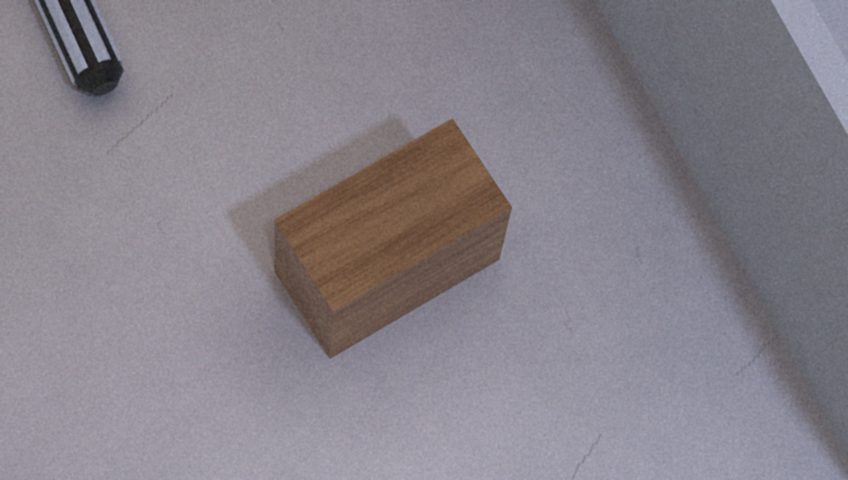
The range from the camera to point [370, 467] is 0.707 metres.
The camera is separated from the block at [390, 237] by 0.684 metres.
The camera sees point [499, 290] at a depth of 0.725 metres.
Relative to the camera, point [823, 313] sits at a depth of 0.683 metres.
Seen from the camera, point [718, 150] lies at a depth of 0.707 metres.
